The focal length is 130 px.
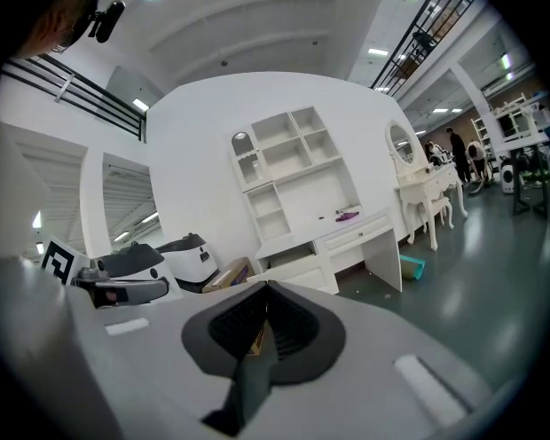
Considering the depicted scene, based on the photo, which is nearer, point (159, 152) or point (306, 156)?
point (306, 156)

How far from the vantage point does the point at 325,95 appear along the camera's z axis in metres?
1.306

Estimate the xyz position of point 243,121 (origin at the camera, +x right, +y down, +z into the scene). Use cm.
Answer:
(-37.2, -117.2, 135.7)

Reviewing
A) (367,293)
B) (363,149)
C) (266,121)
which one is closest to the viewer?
(367,293)

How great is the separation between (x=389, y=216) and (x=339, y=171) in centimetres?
68.9

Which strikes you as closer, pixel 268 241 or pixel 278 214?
pixel 268 241

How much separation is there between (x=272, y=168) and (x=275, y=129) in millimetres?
456

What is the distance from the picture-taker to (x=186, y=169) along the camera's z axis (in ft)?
4.657

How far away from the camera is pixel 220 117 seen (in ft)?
4.481

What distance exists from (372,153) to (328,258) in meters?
1.572

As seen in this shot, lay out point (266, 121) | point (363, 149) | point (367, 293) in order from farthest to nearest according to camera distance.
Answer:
1. point (363, 149)
2. point (266, 121)
3. point (367, 293)

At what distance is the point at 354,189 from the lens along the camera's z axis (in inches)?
44.58

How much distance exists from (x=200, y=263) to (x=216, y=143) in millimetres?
1334

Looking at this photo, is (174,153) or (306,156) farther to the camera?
(174,153)

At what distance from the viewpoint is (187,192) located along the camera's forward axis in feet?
4.697

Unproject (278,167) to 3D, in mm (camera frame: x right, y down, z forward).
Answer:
(35, -567, 1377)

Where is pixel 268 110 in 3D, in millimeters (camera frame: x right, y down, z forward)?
(-74, -1323, 1340)

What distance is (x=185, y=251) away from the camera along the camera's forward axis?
0.950 metres

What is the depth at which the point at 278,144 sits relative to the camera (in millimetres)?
1137

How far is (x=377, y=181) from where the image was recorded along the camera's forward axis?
1344 millimetres

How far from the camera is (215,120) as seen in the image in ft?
4.497

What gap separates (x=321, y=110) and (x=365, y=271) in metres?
1.993

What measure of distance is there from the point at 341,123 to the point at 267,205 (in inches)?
53.03
